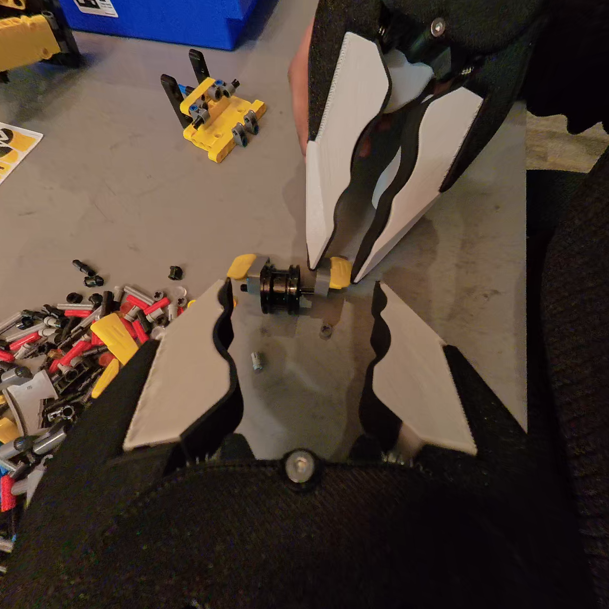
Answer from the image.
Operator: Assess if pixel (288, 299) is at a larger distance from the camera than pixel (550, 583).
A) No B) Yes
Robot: B
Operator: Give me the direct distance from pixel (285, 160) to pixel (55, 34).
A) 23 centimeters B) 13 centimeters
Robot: A
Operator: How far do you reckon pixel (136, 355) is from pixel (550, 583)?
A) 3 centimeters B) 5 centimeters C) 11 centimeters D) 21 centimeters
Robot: C
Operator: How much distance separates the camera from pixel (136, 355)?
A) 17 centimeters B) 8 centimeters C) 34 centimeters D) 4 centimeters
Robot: B
